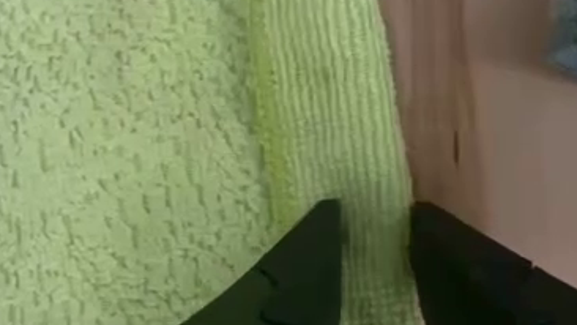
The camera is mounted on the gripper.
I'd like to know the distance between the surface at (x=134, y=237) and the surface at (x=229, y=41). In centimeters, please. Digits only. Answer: 5.1
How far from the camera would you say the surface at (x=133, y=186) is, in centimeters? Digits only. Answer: 12.4
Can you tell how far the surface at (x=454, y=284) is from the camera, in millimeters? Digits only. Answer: 79
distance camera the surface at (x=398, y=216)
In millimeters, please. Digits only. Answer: 107
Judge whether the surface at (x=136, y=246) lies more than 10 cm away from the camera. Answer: Yes.
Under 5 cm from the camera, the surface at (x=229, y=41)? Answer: No.
